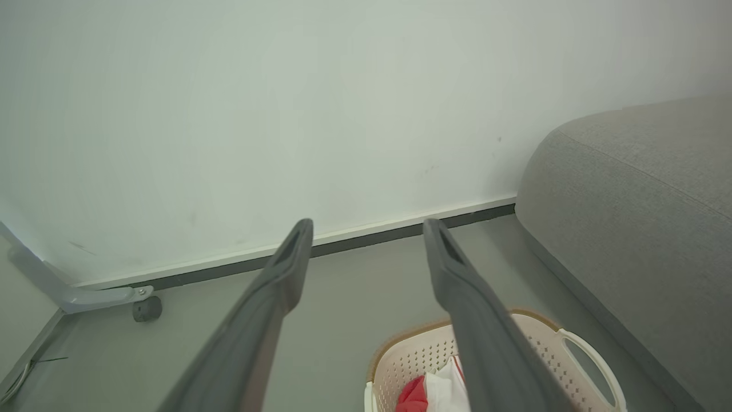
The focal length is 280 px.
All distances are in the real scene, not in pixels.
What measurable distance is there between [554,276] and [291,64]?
0.719 m

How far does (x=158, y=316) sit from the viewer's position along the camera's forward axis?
63.4 cm

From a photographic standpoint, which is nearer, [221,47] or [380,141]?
[221,47]

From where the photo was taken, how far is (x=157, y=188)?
56.7 centimetres

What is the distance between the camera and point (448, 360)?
464mm

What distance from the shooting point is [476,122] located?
25.11 inches

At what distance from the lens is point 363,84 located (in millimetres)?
544

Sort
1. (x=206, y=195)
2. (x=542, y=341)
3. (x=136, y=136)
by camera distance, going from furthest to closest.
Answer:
(x=206, y=195) > (x=136, y=136) > (x=542, y=341)

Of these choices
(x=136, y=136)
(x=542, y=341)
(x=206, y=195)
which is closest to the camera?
(x=542, y=341)

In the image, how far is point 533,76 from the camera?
0.604 meters

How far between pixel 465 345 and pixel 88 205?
30.77 inches

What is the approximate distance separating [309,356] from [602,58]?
3.041 ft

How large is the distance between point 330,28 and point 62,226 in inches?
27.67

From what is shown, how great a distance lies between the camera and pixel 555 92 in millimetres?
636

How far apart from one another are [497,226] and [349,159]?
1.523 ft

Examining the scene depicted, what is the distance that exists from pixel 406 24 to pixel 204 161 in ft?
1.564

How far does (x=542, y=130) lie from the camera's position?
27.02 inches

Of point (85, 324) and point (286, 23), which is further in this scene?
point (85, 324)

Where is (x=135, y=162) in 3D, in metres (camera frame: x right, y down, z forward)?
(-0.462, -0.110, 0.531)

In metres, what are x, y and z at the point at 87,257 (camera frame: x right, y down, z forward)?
(-0.658, 0.094, 0.614)

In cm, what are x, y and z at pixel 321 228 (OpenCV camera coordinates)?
(-11.7, 2.8, 71.0)

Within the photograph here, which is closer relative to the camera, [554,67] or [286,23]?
[286,23]

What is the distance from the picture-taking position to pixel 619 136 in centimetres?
44.6
